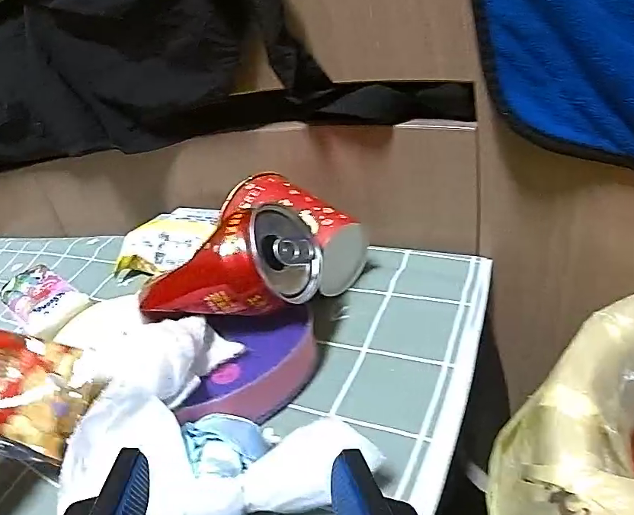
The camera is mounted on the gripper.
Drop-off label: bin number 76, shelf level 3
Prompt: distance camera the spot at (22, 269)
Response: Depth: 17.5 inches.

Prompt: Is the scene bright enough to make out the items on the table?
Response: Yes, the table is lit well enough to make out the items.

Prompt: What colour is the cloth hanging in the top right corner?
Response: The cloth is blue with a dark edge.

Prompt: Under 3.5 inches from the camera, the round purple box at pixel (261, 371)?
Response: No.

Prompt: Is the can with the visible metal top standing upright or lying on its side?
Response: It is lying on its side.

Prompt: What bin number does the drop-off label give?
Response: Bin number 76

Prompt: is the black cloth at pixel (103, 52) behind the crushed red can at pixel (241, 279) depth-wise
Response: Yes.

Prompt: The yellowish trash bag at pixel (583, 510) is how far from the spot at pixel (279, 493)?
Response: Straight line: 5.1 inches.

